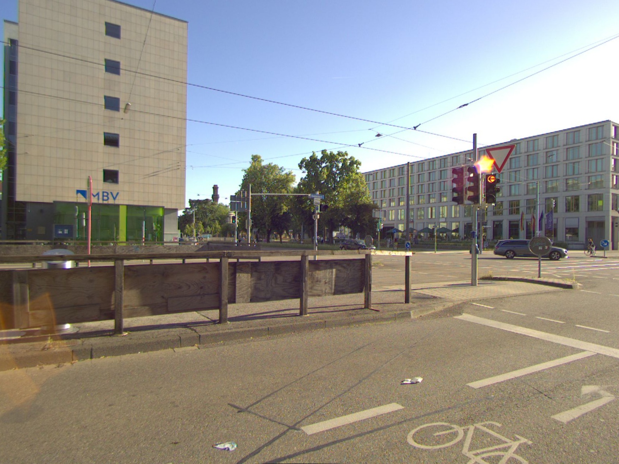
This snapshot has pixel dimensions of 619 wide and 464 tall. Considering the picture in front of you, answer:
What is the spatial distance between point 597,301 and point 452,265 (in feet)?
34.5

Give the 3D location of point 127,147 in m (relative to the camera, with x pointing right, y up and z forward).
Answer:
(-17.45, 7.78, 36.16)

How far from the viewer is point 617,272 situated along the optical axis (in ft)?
52.1

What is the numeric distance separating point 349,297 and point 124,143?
114 feet

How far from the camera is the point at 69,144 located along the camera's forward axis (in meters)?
33.7

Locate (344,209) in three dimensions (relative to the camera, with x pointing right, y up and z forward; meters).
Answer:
(5.40, 3.35, 59.30)

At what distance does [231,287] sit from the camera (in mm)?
5852

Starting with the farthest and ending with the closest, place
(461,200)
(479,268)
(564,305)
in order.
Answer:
(479,268), (461,200), (564,305)

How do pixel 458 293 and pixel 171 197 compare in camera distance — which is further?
pixel 171 197

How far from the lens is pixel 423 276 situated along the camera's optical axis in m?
14.1

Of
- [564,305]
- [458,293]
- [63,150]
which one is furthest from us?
[63,150]

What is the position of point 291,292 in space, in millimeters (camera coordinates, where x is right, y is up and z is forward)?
(-314, -981, 6429)

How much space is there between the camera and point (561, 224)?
3040 inches

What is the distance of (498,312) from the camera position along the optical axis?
24.8 feet

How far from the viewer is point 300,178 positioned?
72519mm

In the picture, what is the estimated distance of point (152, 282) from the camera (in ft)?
17.2

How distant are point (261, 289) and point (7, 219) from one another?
49.2 m

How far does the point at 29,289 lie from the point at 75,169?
3485cm

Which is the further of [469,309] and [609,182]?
[609,182]

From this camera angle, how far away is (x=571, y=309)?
7937 mm

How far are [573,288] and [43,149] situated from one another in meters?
38.4

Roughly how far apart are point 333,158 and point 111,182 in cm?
3949

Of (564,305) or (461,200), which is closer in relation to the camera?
(564,305)
